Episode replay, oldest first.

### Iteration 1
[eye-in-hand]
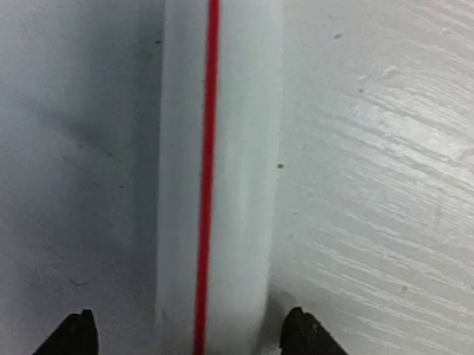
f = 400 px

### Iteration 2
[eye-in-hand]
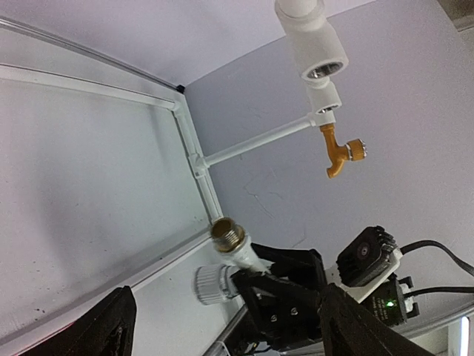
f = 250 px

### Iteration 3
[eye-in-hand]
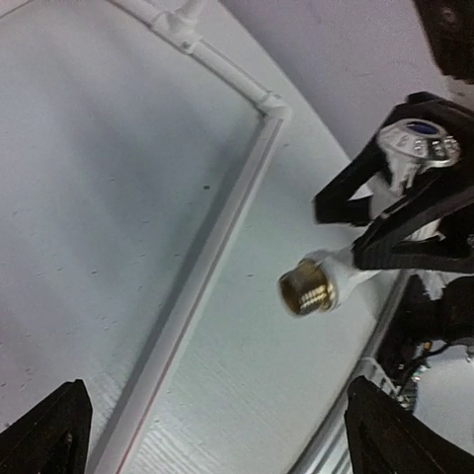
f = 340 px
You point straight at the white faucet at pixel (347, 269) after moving 5 centimeters right and 2 centimeters up.
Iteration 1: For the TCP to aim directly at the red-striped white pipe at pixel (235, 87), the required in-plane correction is 1 centimeter right and 6 centimeters up.
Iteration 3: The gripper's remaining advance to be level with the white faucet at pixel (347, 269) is 5 centimeters.
